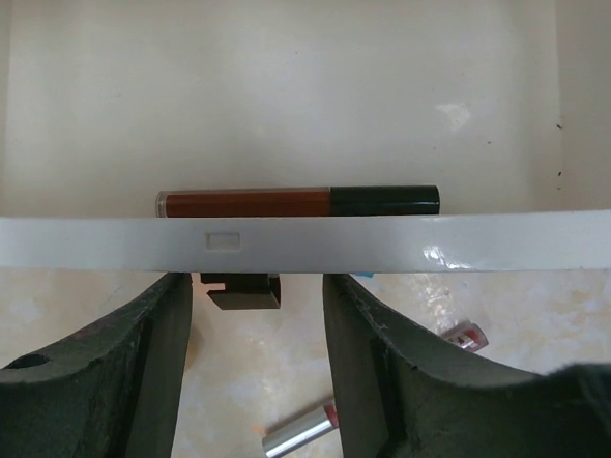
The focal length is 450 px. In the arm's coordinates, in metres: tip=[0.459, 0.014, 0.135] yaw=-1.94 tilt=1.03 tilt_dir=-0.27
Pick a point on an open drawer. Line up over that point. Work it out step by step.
Open drawer: at (37, 241)
Spot straight below the gripper: (257, 274)
Gap right in the image ≈ -0.052 m
Gap up in the image ≈ 0.008 m
Image right, in the arm's axes = (cos(yaw), sin(yaw)) = (cos(-1.94), sin(-1.94)) = (-0.361, -0.933)
Image up, in the arm's axes = (-sin(yaw), cos(yaw)) = (0.933, -0.361)
Move = gap right × image right + gap up × image up = -0.052 × (-0.361, -0.933) + 0.008 × (0.933, -0.361) = (0.026, 0.046) m
Goal = tip + move = (0.459, 0.014) + (0.026, 0.046) = (0.485, 0.060) m
Distance to move = √(0.026² + 0.046²) = 0.053 m
Lined up to begin with (within 0.02 m)? 0.053 ≥ 0.02, so no
